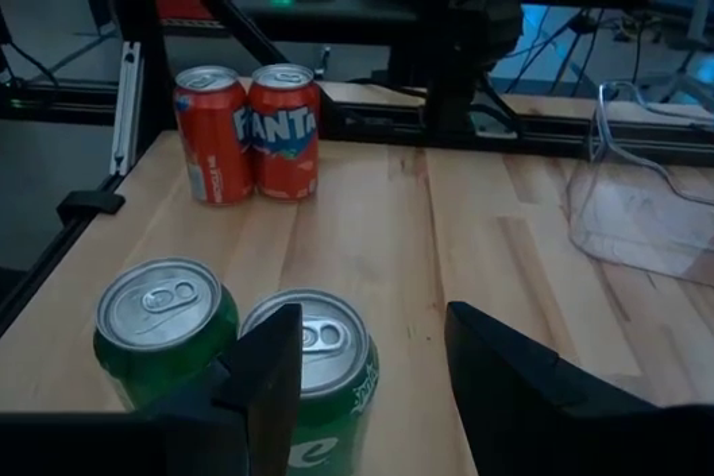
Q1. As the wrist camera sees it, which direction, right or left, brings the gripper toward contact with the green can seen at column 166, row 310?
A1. left

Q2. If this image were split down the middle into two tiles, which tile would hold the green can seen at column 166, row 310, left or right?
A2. left

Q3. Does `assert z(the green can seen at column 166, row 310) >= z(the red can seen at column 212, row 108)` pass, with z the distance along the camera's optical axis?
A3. no

